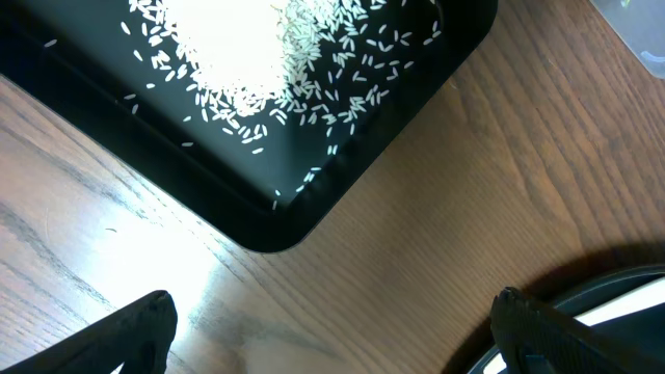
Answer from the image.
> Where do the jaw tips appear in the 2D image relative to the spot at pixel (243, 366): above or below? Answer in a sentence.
In the 2D image, the jaw tips are above the spot at pixel (243, 366).
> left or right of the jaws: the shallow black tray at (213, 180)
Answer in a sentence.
Aligning the TCP with the shallow black tray at (213, 180) requires a shift to the left.
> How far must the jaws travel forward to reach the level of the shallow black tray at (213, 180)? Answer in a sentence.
In the gripper's forward direction, the gap from the tips to the shallow black tray at (213, 180) measures 0.111m.
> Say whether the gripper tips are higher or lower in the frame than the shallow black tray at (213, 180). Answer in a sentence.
In the frame, the gripper tips appear lower than the shallow black tray at (213, 180).
